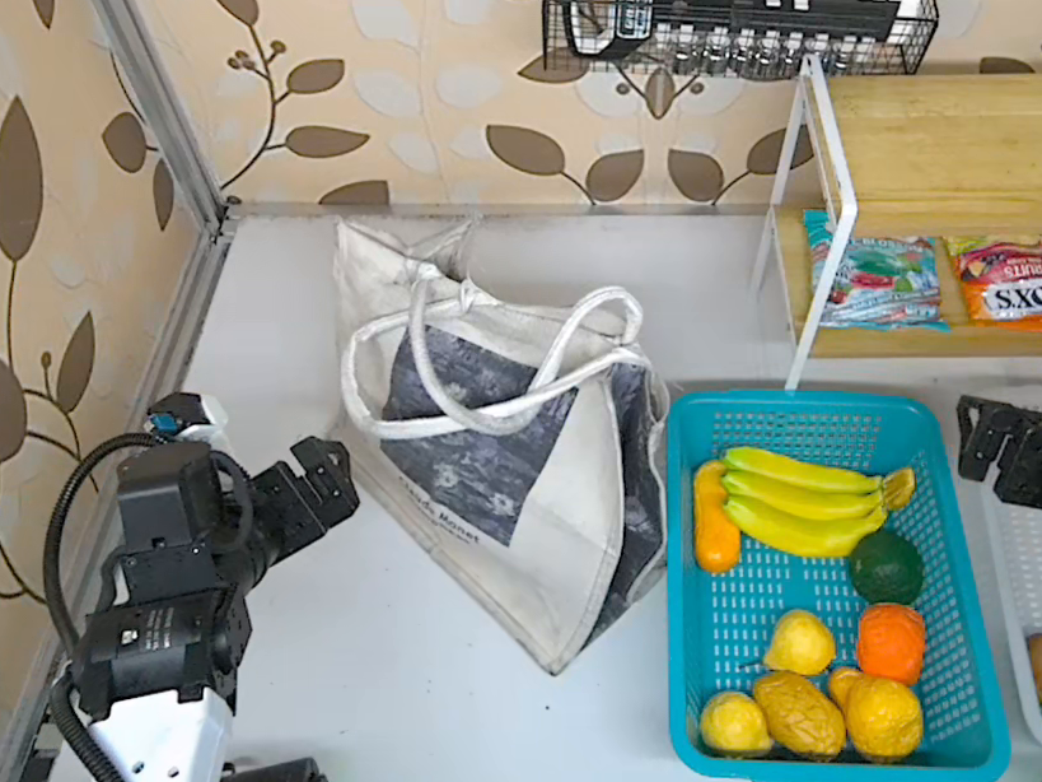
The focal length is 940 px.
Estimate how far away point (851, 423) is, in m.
0.942
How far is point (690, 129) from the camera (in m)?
1.157
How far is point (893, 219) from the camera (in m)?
0.762
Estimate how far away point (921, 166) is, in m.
0.805
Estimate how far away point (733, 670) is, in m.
0.862
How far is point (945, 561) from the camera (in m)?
0.830
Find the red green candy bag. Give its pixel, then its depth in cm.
(884, 283), 90.5 cm
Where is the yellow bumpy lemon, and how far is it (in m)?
(797, 710), 0.791 m
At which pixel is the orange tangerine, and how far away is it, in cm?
(892, 639), 81.8 cm
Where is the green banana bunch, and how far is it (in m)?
(783, 502), 0.916 m
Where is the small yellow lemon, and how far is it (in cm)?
(732, 722), 78.1 cm
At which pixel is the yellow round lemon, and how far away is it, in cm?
(884, 715), 77.5 cm
